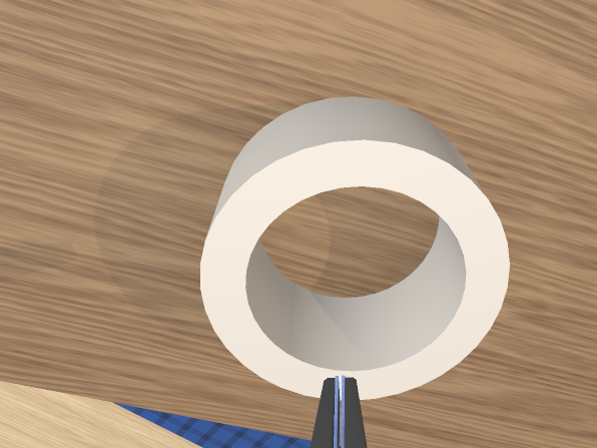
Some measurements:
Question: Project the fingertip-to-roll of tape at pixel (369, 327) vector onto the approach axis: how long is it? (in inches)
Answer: 3.1

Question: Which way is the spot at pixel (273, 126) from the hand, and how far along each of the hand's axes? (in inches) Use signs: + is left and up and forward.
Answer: 1.0, 1.5, 3.6

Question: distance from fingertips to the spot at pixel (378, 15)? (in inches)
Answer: 5.0

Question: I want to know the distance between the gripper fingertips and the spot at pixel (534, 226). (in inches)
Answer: 5.3

